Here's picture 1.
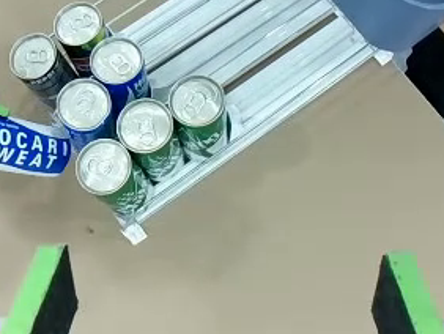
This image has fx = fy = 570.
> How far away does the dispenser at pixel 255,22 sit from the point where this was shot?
about 0.679 m
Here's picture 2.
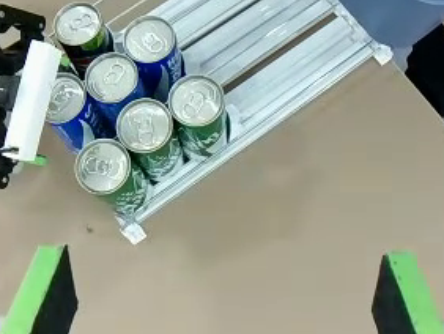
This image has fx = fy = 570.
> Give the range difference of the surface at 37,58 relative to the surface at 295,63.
about -0.319 m
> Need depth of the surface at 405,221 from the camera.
about 0.618 m
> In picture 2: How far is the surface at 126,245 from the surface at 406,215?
about 0.316 m
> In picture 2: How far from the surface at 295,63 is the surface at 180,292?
about 0.296 m
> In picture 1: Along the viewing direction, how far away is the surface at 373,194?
about 0.627 m
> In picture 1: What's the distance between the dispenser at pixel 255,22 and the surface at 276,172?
about 0.188 m
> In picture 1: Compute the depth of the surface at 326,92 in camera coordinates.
about 0.659 m
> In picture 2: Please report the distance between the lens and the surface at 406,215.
about 0.620 m
